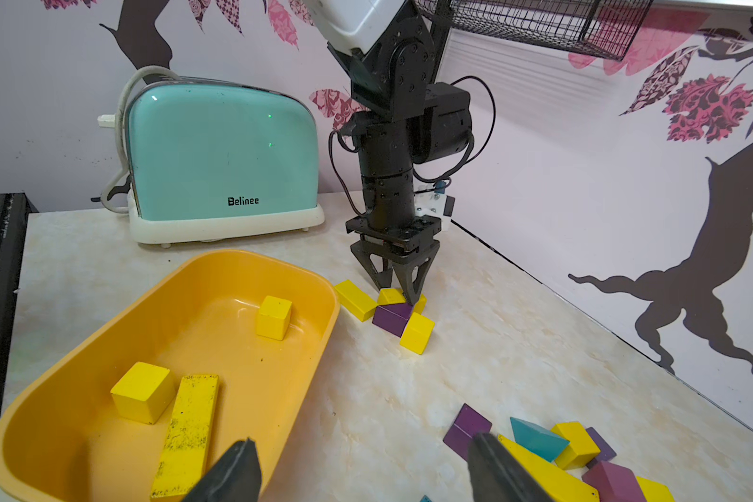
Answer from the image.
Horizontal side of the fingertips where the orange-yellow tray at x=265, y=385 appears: left
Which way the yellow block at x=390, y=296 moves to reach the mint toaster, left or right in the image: left.
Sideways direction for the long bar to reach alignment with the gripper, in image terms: left.
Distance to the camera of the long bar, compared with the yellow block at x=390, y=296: closer.
